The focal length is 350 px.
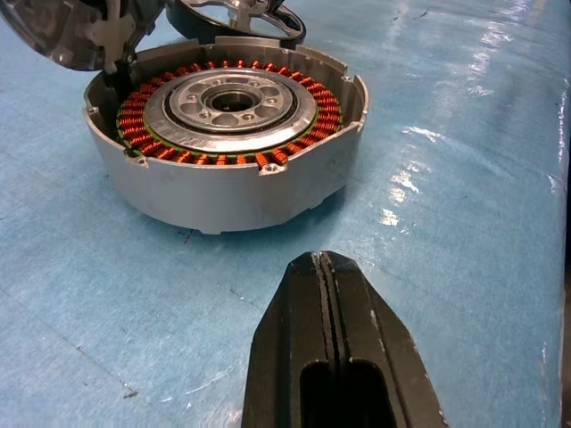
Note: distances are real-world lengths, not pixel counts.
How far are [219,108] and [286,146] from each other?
39mm

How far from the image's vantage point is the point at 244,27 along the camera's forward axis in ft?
0.71

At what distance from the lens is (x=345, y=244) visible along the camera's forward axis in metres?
0.12

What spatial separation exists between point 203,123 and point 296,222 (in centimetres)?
4.9

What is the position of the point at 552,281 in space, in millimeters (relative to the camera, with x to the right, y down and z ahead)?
(93, 23, 121)

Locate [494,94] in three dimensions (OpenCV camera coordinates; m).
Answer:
(0.128, -0.074, 0.213)

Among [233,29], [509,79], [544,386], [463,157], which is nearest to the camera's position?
[544,386]

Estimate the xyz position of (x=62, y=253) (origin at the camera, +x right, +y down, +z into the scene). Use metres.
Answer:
(-0.073, 0.012, 0.114)

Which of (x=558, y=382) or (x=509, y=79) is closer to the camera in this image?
(x=558, y=382)

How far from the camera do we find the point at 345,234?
0.13 m

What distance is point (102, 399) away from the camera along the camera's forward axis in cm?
8.7

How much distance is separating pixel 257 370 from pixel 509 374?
7.8 cm

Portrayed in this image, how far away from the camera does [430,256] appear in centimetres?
12.4

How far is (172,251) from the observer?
0.12 metres

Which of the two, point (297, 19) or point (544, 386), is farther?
point (297, 19)

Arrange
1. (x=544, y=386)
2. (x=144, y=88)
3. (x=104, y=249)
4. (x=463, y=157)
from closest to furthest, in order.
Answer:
(x=544, y=386) < (x=104, y=249) < (x=144, y=88) < (x=463, y=157)

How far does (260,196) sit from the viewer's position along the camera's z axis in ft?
0.34

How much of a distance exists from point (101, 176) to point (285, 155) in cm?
7.8

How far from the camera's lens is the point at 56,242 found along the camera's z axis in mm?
117

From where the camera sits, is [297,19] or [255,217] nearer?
[255,217]

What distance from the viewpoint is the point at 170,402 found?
0.288 ft

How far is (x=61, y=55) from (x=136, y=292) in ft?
0.25

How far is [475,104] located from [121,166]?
0.19 meters
